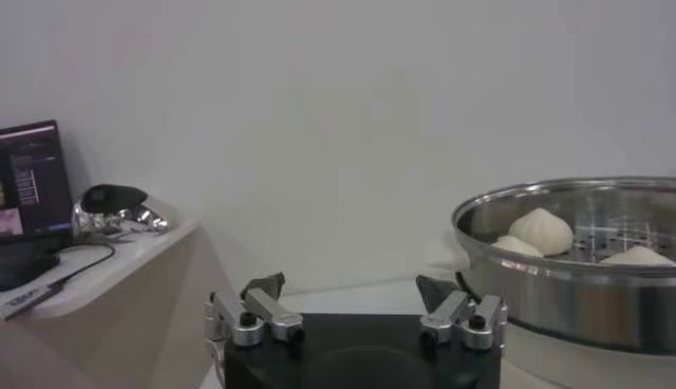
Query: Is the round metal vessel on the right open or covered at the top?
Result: Open at the top
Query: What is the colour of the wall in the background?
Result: Plain white or light grey
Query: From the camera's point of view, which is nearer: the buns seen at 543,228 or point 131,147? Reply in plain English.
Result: The buns seen at 543,228, it seems.
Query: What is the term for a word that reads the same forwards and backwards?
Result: A word that reads the same forwards and backwards is called a palindrome.
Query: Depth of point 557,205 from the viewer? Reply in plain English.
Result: Point 557,205 sits about 19.4 inches away.
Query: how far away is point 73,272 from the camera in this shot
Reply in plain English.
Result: It's 20.1 inches away.
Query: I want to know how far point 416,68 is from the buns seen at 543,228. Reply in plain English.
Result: ~14.6 inches
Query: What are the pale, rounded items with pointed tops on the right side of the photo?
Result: They appear to be steamed buns.
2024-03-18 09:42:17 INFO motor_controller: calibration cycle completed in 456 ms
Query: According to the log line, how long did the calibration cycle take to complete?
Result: 456 ms
